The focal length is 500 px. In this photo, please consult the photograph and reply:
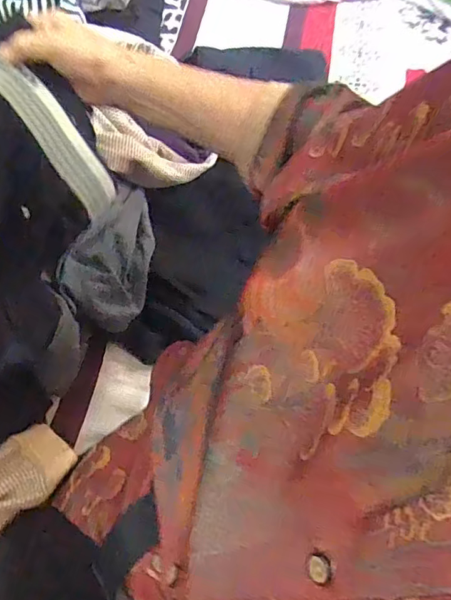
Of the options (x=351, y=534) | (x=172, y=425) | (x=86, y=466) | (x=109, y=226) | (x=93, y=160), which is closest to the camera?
(x=351, y=534)

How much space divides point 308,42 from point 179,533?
931 mm

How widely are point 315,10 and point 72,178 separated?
739 mm

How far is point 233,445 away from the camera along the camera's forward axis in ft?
0.842

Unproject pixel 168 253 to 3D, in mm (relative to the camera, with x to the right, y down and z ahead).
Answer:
(-83, -62, 666)

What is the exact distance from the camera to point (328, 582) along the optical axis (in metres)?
0.220

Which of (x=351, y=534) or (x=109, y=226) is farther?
(x=109, y=226)

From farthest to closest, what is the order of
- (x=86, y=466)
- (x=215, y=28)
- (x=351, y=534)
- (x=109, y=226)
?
(x=215, y=28) > (x=109, y=226) > (x=86, y=466) > (x=351, y=534)

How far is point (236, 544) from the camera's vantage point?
24.7 cm

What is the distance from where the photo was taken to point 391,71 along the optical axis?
3.107 feet

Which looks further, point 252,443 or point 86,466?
point 86,466

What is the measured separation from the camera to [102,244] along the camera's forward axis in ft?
1.872

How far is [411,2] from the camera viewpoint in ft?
3.446

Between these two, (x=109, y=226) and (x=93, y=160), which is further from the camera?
(x=109, y=226)

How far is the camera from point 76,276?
53.9 cm

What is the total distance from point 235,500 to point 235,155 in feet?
1.080

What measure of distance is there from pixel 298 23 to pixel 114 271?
729 mm

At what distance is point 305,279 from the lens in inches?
10.29

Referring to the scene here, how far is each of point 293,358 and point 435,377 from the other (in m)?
0.070

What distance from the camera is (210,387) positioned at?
29.2 centimetres

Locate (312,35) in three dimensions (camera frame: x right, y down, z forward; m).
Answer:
(0.146, -0.487, 0.967)

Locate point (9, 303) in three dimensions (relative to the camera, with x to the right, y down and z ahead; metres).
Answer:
(-0.217, 0.004, 0.459)

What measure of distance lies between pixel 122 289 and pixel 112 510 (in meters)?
0.247
